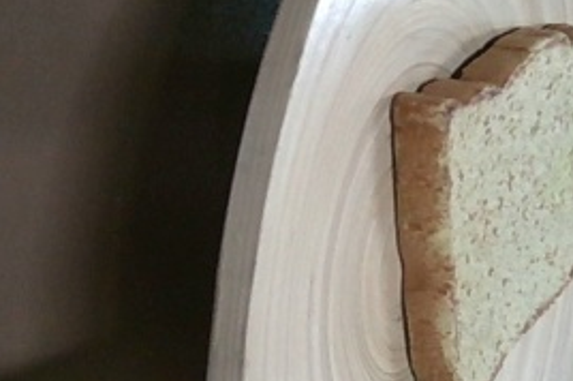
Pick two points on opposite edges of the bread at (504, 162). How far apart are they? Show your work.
Physical size ≈ 12.2 cm
Edge pixels: (504, 33), (504, 364)
Size in pixels = 364 − 33 = 331 px
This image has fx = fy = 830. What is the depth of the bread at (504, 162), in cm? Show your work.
Depth = focal length × physical size / size in pixels = 830 × 12.2 / 331 = 30.6 cm
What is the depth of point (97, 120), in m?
0.176
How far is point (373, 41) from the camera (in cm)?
23.5
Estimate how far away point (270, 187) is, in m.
0.148
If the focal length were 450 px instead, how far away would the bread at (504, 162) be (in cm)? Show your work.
Depth = focal length × physical size / size in pixels = 450 × 12.2 / 331 = 16.6 cm
